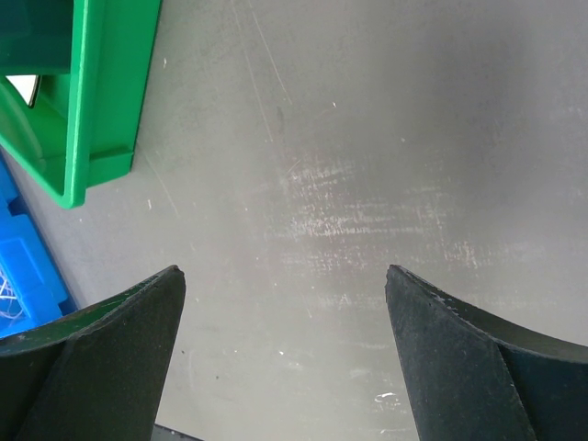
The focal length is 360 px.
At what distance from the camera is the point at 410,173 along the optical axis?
190mm

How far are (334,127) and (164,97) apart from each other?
0.144 meters

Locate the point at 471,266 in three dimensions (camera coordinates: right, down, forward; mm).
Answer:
(94, 23, 188)

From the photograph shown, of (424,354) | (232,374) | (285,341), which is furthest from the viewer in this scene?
(232,374)

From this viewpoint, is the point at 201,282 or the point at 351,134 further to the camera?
the point at 201,282

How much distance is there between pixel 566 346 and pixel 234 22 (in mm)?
227

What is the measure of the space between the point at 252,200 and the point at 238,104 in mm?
66

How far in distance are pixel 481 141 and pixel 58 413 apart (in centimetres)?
18.2

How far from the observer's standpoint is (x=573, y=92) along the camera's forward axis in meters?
0.144

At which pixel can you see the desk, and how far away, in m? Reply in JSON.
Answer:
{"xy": [367, 138], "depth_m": 0.196}

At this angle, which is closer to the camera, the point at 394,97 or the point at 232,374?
the point at 394,97

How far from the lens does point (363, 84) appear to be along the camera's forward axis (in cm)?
18.8

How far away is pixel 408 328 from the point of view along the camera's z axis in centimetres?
12.1

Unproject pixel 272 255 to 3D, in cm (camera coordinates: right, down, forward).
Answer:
(-1.6, 2.4, 26.3)

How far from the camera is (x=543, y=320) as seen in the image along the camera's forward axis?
0.582 feet

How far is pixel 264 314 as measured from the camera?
0.948ft

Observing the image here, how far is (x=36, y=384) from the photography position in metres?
0.061

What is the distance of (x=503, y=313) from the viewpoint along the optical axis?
0.613 feet
